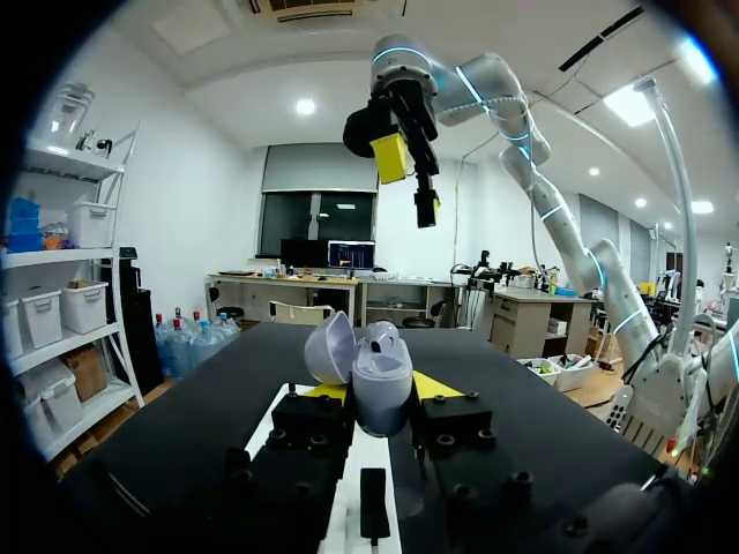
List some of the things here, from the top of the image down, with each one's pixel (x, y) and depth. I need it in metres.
computer monitor: [298, 253], 2.629 m
computer monitor: [351, 255], 2.700 m
wooden desk: [308, 282], 2.163 m
beige chair: [280, 313], 1.461 m
plastic water bottle: [178, 342], 1.224 m
plastic water bottle: [207, 343], 1.303 m
white storage bin: [535, 365], 1.524 m
white storage bin: [568, 380], 1.264 m

